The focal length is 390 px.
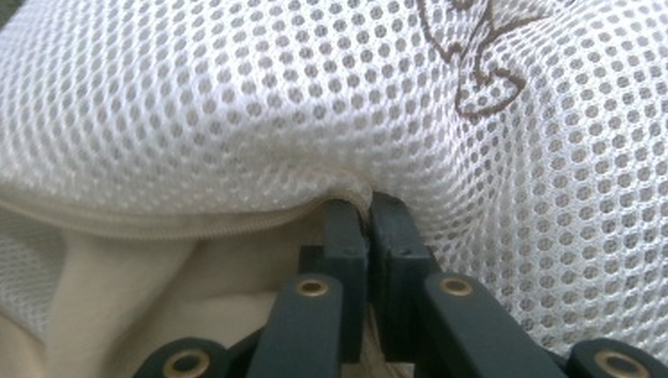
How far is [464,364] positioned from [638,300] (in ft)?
0.214

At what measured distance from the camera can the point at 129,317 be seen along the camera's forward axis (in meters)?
0.127

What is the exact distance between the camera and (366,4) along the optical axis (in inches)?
3.51

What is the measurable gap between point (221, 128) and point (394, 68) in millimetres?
41

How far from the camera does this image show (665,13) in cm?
9.6

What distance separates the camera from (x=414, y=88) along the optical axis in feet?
0.300

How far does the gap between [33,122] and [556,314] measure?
0.444 ft

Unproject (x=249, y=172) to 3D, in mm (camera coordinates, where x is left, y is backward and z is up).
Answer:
(20, -93, 4)

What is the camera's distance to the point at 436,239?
112 millimetres

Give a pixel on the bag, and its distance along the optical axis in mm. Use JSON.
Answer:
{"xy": [215, 128], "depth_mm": 85}

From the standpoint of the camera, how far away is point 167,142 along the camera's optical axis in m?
0.087

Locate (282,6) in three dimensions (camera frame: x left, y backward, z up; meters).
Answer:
(0.012, -0.089, 0.042)

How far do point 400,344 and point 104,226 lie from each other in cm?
8.1

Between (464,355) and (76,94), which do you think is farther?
(76,94)

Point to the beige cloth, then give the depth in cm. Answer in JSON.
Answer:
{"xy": [126, 312], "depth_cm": 12.5}

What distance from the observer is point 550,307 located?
94 millimetres

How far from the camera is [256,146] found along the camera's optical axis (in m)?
0.089

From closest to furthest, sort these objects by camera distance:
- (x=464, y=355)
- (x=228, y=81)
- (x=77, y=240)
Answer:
(x=464, y=355) < (x=228, y=81) < (x=77, y=240)

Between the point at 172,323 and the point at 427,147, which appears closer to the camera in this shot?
the point at 427,147
